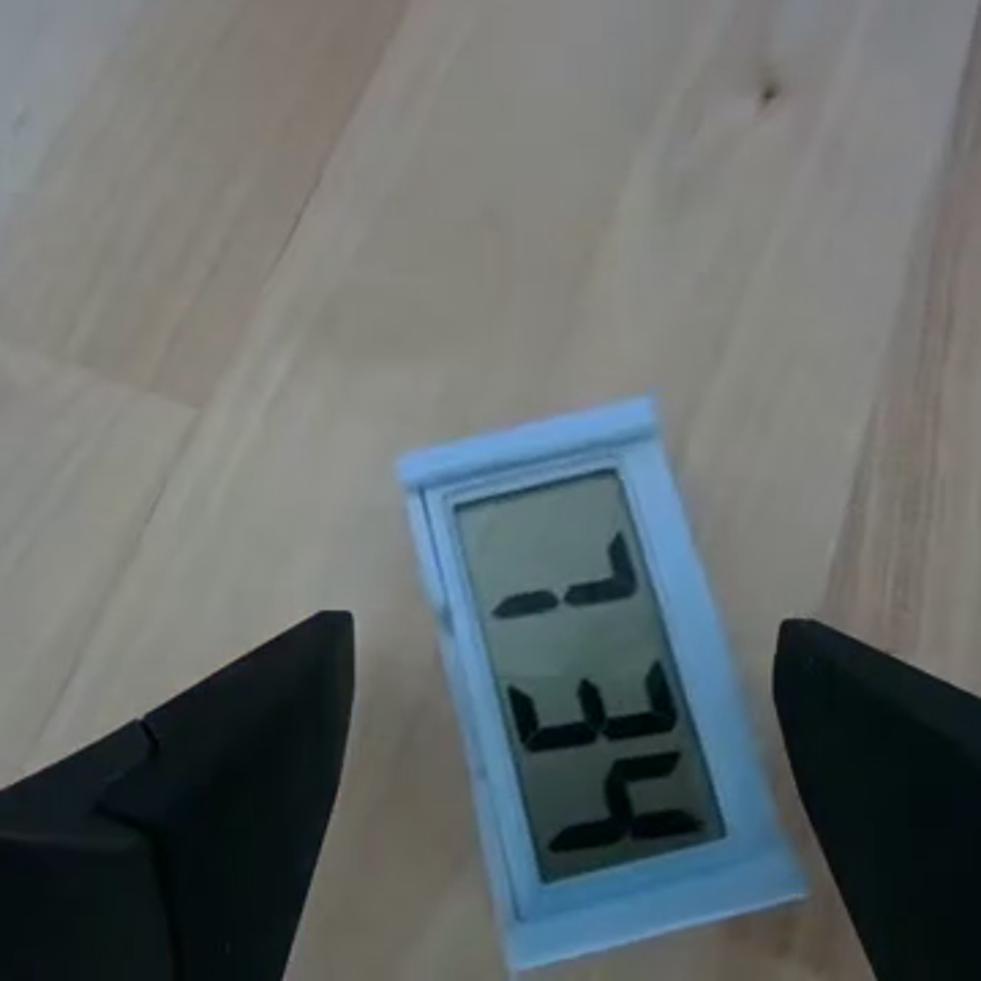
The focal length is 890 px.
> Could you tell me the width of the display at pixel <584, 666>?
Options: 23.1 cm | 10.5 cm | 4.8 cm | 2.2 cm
2.2 cm
